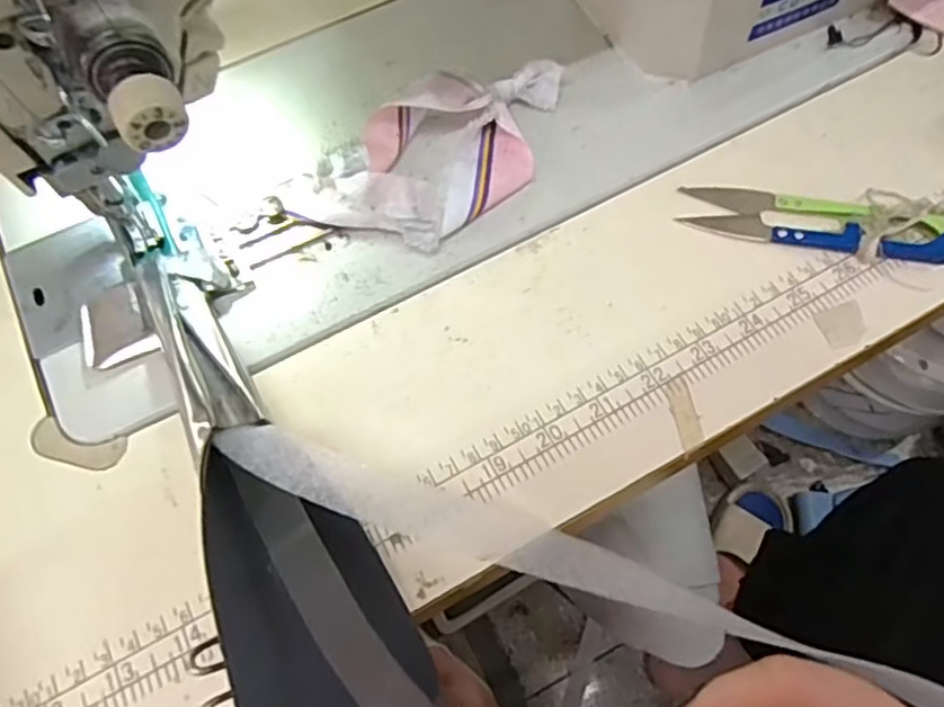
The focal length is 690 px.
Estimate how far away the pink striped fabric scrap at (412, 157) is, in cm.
33.2
